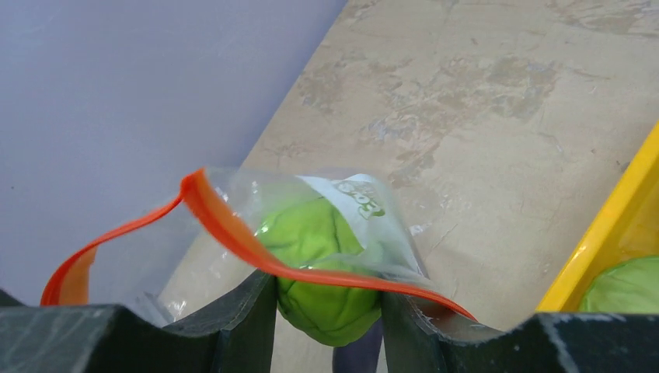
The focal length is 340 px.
### Find the distance between the point at 163,65 and the camera. (in mm) A rough figure will do. Digits only.
458

### The point at 163,65 and the point at 529,304: distance in mm? A rough figure will do. Digits only.
510

### Can you measure the point at 521,107 to the point at 513,259 in mm? A rough figure will do. Digits only.
170

